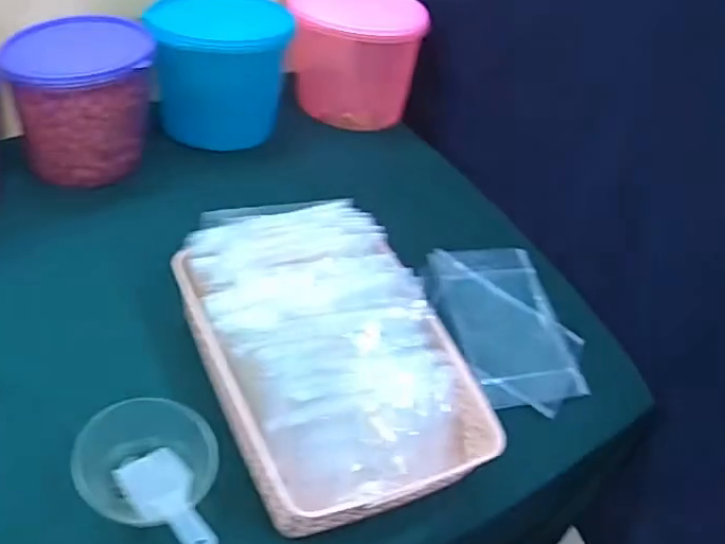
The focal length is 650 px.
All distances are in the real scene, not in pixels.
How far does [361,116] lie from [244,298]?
0.464 meters

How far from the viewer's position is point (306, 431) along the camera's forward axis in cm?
55.8

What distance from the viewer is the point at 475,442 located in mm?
611

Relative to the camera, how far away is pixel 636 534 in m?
0.827

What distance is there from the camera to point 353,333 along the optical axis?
61.6cm

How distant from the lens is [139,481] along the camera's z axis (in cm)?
51.7

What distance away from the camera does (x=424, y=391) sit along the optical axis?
61.5 centimetres

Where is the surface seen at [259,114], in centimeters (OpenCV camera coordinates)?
(-13.6, -22.5, 91.3)

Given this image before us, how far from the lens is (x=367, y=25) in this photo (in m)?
0.877

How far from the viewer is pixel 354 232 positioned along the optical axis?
2.274 feet

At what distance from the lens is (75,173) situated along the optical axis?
0.790m

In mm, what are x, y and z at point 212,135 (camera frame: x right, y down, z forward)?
(-201, -195, 896)

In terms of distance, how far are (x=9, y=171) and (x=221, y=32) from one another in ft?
1.167

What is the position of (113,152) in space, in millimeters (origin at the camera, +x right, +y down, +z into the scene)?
(-314, -163, 801)
